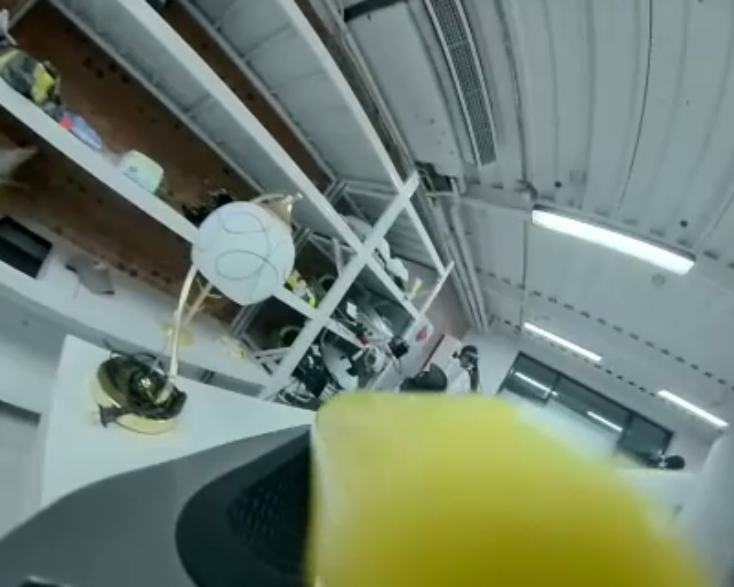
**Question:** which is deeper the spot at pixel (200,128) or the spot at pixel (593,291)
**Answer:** the spot at pixel (593,291)

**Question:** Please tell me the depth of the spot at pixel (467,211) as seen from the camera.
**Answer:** about 3.06 metres

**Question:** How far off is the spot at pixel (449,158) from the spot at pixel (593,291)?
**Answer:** about 2.42 metres

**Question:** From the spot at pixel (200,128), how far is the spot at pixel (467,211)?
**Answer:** about 2.79 metres

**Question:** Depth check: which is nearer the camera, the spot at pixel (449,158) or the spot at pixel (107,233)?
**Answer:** the spot at pixel (107,233)

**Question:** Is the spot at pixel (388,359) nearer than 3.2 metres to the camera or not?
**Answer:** yes

